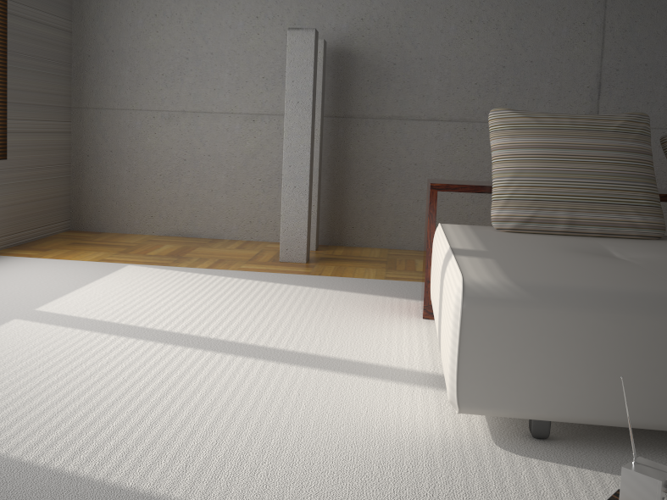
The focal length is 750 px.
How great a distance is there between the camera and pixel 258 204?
6412 mm

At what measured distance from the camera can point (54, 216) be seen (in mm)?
6280

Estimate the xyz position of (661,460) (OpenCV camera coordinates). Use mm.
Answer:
(997, 638, 2369)

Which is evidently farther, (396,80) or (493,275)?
(396,80)

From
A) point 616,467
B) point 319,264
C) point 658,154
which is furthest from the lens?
point 658,154

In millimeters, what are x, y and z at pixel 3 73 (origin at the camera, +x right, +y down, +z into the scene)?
(-2459, -1315, 5427)

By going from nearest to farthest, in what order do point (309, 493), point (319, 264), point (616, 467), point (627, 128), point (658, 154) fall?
1. point (309, 493)
2. point (616, 467)
3. point (627, 128)
4. point (319, 264)
5. point (658, 154)

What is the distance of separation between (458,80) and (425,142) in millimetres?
572

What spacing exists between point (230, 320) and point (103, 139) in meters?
3.35

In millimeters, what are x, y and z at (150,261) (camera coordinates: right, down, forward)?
(-1297, 81, 5276)

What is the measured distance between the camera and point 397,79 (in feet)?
20.2

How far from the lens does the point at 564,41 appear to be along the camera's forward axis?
5.99 meters

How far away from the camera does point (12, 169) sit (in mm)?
5523

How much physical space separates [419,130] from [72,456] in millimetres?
4565

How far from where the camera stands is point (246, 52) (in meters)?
6.22

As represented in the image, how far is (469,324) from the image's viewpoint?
7.71 feet

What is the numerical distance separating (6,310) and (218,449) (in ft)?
6.53

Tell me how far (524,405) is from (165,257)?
11.9 feet

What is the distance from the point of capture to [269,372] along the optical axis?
300 centimetres

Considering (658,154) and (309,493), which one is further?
(658,154)

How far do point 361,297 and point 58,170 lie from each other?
3.27 metres

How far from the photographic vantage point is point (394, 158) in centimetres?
625

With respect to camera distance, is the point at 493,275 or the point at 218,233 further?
the point at 218,233
